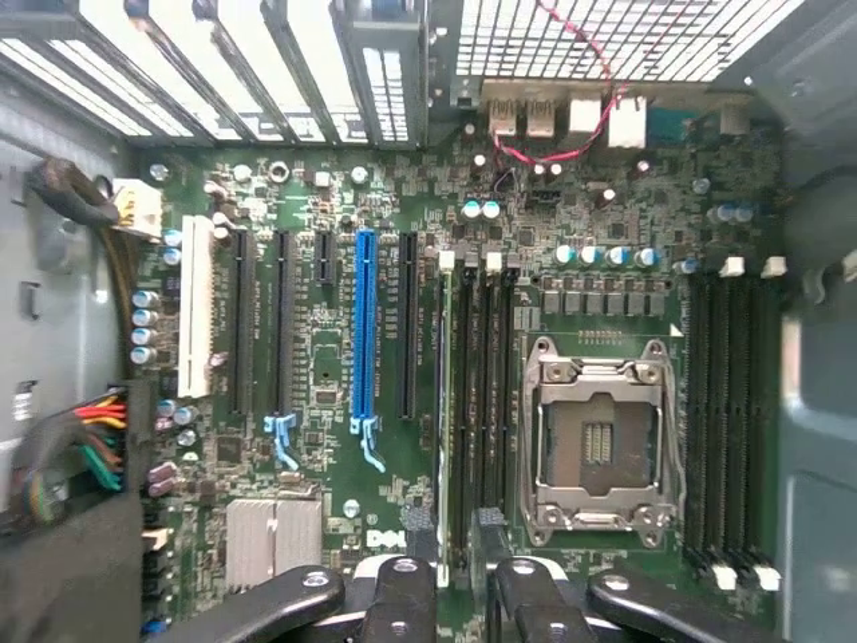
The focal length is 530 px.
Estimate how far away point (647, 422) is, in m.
0.260
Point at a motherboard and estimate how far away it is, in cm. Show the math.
Pixel: (394, 344)
Edge pixels: (160, 398), (777, 365)
Span in pixels = sqrt((777 - 160)^2 + (398 - 365)^2) = 618 px
Physical span ≈ 30.8 cm
Depth = focal length * physical span / span in pixels = 530 * 30.8 / 618 = 26.4 cm
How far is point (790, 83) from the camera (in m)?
0.199
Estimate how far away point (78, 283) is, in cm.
23.1
